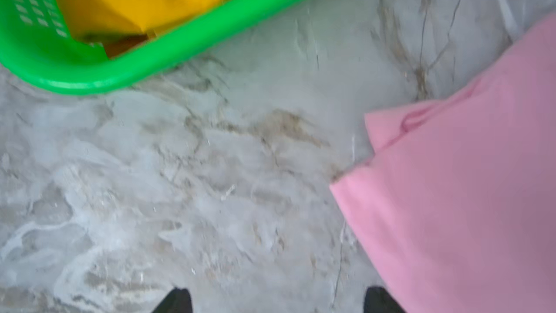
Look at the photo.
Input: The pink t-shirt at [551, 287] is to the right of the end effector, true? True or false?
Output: true
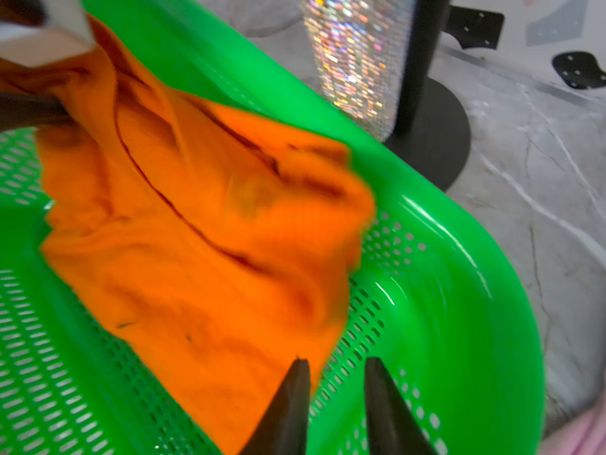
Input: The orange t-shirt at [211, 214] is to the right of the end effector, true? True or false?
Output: false
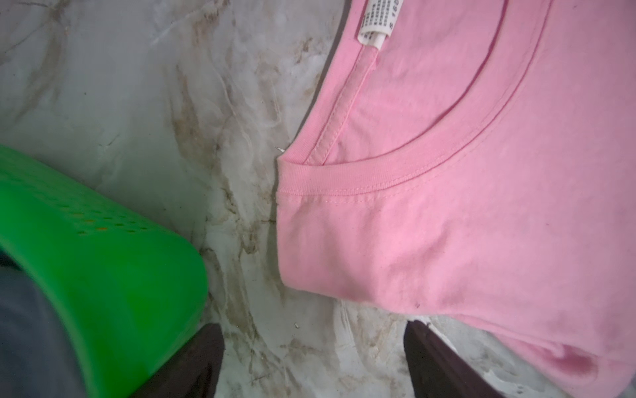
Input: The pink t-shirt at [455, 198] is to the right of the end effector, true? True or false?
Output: true
